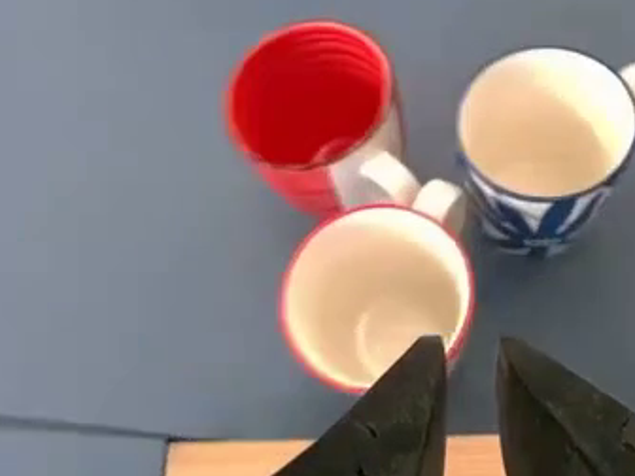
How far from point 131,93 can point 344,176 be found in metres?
0.232

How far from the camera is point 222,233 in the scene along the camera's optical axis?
0.419 meters

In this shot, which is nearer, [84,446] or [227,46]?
[84,446]

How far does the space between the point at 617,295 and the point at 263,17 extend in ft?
1.059

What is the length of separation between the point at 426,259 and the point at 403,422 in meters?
0.230

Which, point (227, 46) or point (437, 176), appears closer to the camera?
point (437, 176)

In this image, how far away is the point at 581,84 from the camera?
288 mm

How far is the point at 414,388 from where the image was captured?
8.1 centimetres

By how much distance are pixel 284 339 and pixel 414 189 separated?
13.4 cm

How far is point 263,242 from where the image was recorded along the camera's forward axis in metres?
0.409

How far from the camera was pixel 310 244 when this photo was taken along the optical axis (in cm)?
27.7

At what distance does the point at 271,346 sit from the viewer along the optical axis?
38.4cm

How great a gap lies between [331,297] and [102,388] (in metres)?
0.188

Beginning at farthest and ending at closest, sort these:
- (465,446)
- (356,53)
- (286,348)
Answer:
(286,348) > (356,53) > (465,446)

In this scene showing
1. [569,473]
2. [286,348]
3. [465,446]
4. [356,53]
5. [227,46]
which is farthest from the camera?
[227,46]

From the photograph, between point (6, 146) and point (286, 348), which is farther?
point (6, 146)

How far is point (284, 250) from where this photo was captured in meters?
0.404

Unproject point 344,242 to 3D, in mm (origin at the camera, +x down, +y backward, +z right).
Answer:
(2, -286, 14)

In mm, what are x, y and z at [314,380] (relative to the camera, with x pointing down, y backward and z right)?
(86, -370, -1)

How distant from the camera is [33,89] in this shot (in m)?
0.503

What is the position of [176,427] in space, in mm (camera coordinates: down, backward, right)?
(115, -382, -83)

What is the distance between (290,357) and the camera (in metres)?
0.379

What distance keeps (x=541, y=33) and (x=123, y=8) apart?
12.68 inches
